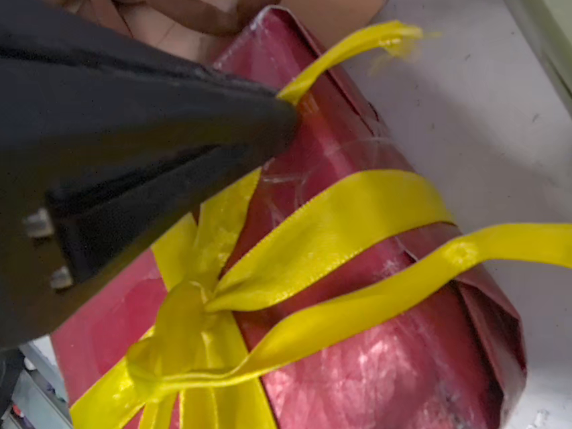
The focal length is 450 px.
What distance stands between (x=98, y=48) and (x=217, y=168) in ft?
0.111

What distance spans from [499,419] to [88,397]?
13.2cm

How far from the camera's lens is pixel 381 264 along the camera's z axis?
4.52 inches

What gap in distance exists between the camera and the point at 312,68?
0.432ft

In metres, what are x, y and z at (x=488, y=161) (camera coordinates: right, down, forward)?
(0.082, -0.020, 0.170)

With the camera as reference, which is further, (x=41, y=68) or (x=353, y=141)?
(x=353, y=141)

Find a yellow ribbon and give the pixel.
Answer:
[338,233]

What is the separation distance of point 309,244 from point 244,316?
1.15 inches

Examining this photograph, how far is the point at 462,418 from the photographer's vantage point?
0.098m

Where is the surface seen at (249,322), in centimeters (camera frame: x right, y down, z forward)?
(-0.9, 2.9, 13.6)

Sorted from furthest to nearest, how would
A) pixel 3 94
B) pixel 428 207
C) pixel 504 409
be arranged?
pixel 428 207 → pixel 504 409 → pixel 3 94

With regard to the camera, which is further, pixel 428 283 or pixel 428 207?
pixel 428 207

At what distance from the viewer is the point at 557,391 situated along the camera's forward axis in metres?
0.147

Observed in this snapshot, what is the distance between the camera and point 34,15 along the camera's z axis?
0.098 m

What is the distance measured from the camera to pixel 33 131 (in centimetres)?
8.4

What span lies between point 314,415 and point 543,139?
12.4 cm

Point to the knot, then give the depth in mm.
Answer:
(177,310), 138 mm

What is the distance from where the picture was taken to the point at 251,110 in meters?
0.116

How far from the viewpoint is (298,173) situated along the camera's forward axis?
13.2 cm
